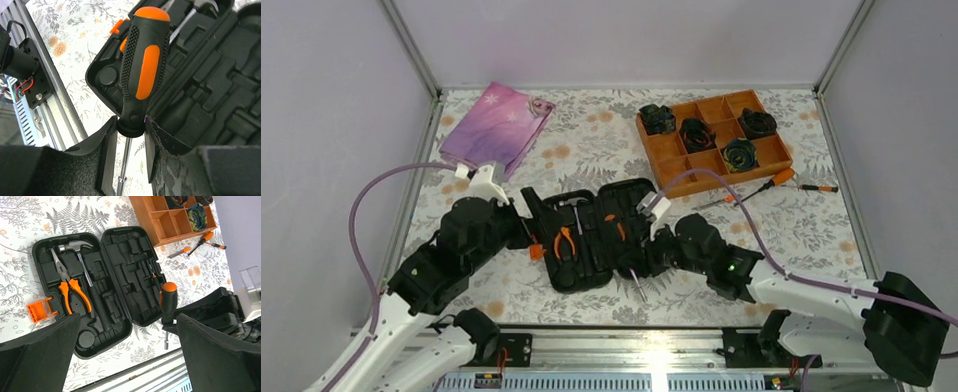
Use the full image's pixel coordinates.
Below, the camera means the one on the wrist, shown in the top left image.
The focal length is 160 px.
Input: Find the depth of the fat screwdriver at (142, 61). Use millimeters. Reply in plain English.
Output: In camera coordinates, the fat screwdriver at (142, 61) has a depth of 97 millimeters.
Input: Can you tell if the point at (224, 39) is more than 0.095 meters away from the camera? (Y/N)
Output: Y
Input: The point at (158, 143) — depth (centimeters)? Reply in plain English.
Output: From where the picture was taken, the point at (158, 143) is about 8.4 centimeters away.
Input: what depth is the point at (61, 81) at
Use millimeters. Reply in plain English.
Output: The point at (61, 81) has a depth from the camera of 354 millimeters.
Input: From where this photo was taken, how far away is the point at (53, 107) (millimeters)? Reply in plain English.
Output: Relative to the camera, the point at (53, 107) sits at a depth of 339 millimeters.
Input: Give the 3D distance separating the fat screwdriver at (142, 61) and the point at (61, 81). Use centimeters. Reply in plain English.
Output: A string stretched from the fat screwdriver at (142, 61) to the point at (61, 81) would measure 30.4 centimeters.
